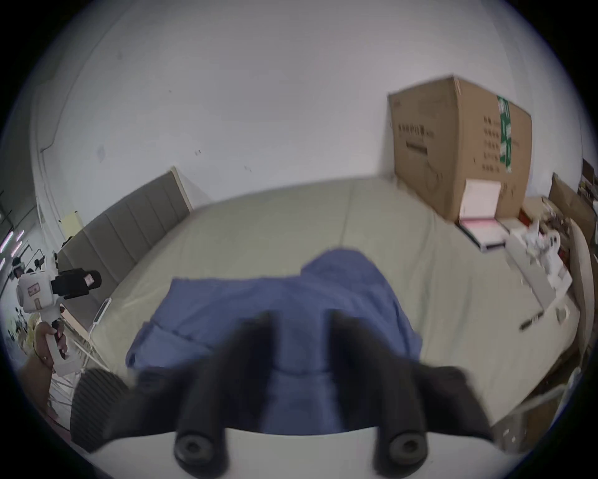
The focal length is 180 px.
**If I'm looking through this camera, how far away is pixel <382, 289>?**
Close to 33.3 centimeters.

**Depth reading at pixel <327, 211>?**
I'd say 69.8 centimeters.

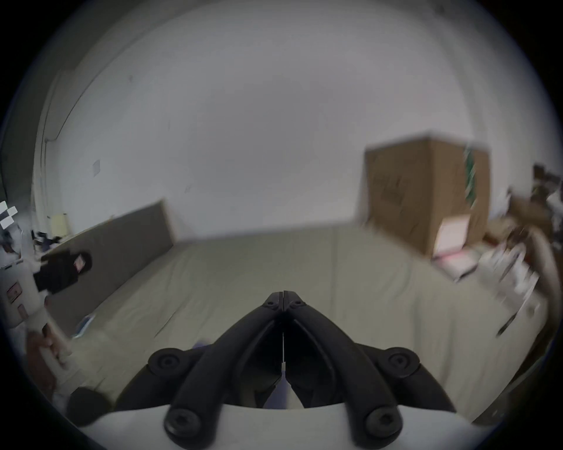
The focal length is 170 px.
**If I'm looking through this camera, how far away is pixel <249, 260>?**
Close to 73.2 centimeters.

**Depth reading at pixel <173, 186>?**
I'd say 108.0 centimeters.

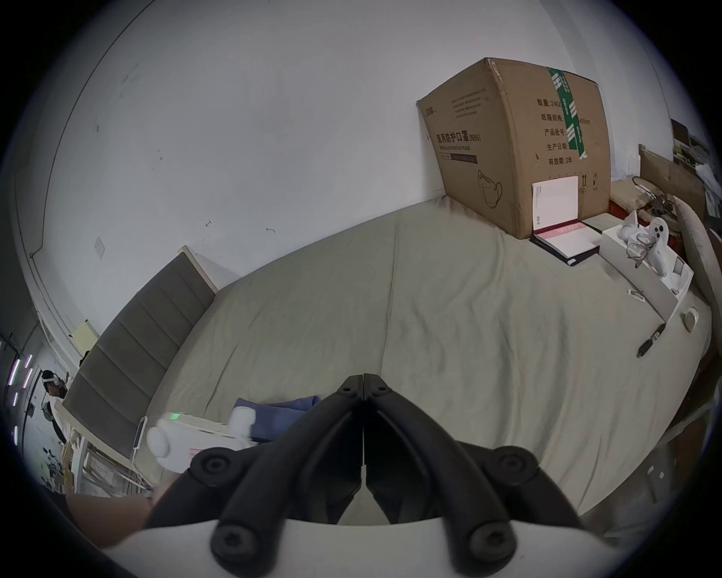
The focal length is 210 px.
**If I'm looking through this camera, how far away is pixel <435, 293>?**
Close to 45.9 centimeters.

**Depth reading at pixel <403, 414>?**
I'd say 7.1 centimeters.

